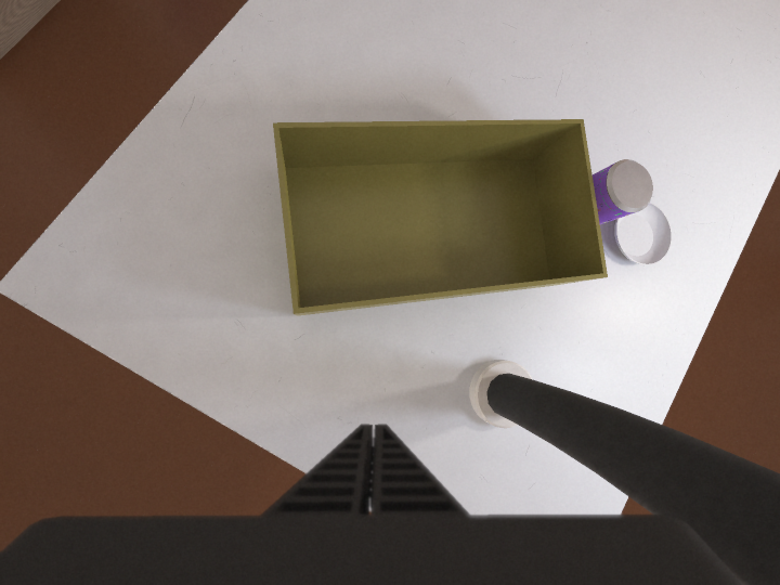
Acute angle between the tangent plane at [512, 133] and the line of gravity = 0 degrees
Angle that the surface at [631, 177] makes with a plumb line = 90 degrees
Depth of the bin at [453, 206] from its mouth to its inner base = 103 mm
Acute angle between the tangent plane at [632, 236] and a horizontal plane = 0 degrees
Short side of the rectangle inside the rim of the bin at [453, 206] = 185 mm
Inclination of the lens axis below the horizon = 77 degrees
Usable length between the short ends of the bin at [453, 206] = 356 mm
